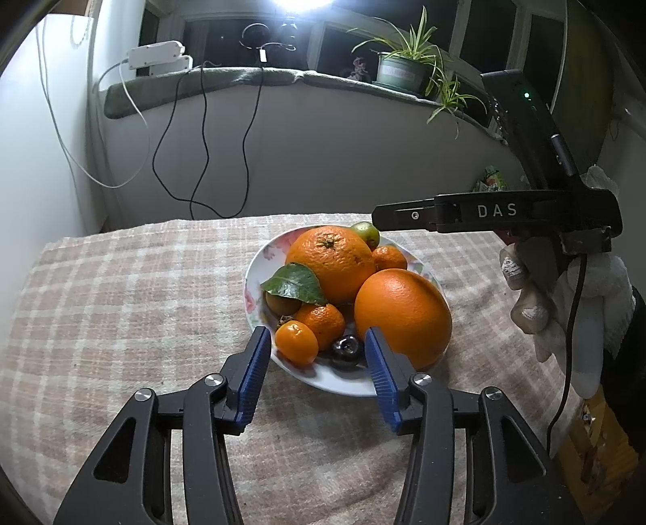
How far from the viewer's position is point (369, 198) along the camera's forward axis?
0.687 meters

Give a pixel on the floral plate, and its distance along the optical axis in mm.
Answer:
(252, 283), 188 mm

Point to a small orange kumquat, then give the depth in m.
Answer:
(296, 342), 0.144 m

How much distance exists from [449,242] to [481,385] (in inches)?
9.27

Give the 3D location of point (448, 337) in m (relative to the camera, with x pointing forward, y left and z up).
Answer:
(0.142, -0.085, -0.045)

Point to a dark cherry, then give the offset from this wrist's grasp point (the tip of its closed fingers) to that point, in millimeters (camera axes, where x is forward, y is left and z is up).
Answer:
[346, 346], offset (28, -19, -17)

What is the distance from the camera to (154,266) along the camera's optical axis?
8.62 inches

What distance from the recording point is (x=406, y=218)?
6.06 inches

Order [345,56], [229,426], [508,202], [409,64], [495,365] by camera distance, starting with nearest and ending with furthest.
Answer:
[229,426]
[508,202]
[495,365]
[409,64]
[345,56]

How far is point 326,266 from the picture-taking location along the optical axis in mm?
178

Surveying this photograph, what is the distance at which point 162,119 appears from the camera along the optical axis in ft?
1.170

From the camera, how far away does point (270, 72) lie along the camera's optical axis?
1.240 ft

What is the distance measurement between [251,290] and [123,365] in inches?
5.05

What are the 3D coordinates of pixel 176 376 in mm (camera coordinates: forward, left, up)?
(151, 106, -80)

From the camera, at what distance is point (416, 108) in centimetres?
51.8

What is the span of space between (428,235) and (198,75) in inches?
20.35

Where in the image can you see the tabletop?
(121,291)

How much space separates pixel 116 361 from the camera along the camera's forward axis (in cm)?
14.1

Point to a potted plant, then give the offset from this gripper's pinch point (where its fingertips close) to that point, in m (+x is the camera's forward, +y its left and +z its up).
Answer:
[404,69], offset (0.341, -0.229, 0.564)

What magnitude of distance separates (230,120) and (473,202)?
485mm

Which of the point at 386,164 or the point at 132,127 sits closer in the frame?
the point at 132,127

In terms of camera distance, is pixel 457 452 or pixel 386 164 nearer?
pixel 457 452
